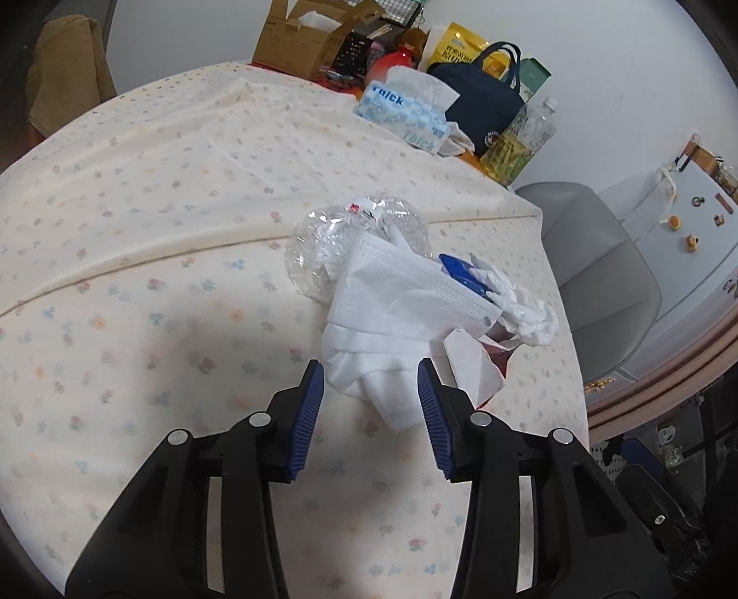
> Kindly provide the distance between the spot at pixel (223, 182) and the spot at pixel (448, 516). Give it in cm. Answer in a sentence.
The distance from the spot at pixel (223, 182) to the spot at pixel (448, 516) is 26.6 cm.
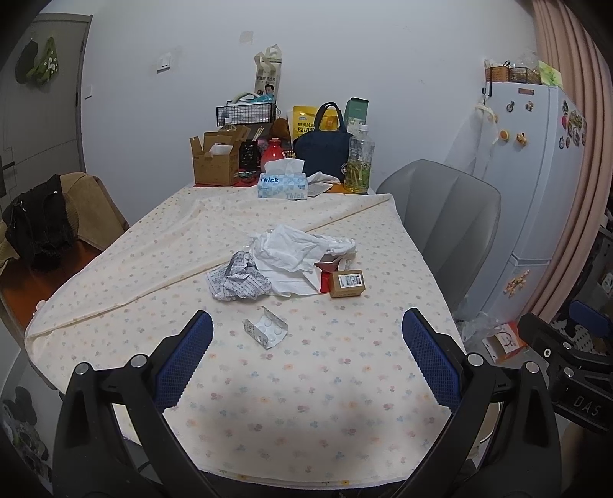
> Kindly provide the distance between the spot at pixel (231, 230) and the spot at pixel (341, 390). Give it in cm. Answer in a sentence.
The distance from the spot at pixel (231, 230) to the spot at pixel (341, 390) is 38.0 cm.
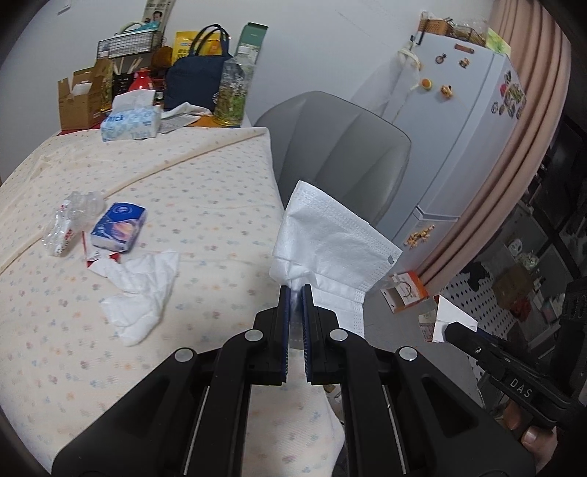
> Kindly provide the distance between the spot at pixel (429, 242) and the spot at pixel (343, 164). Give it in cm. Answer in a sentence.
The distance from the spot at pixel (429, 242) to the spot at pixel (343, 164) is 87.8 cm.
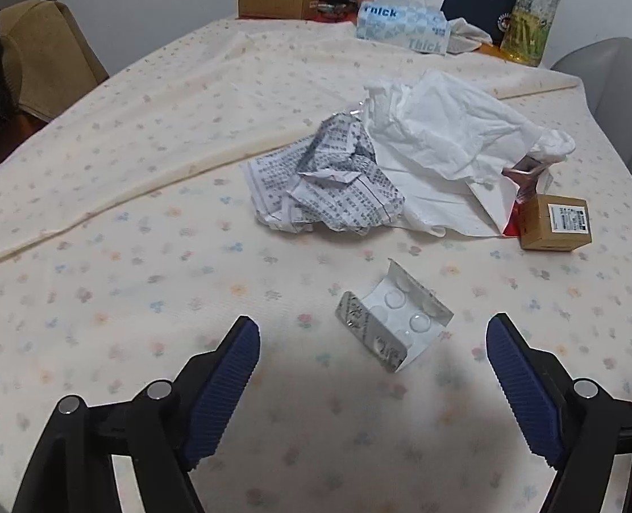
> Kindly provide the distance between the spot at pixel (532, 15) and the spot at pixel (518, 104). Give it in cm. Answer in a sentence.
The distance from the spot at pixel (532, 15) to the spot at pixel (518, 104) is 27.8 cm.
